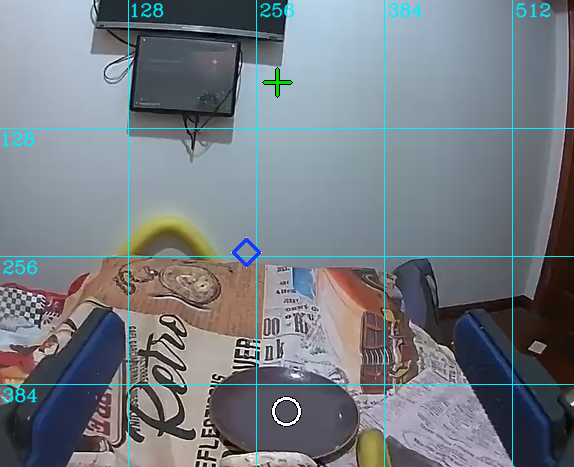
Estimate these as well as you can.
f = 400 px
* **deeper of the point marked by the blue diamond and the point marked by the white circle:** The point marked by the blue diamond
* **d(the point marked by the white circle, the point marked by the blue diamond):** 1.2 metres
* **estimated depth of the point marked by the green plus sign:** 1.5 metres
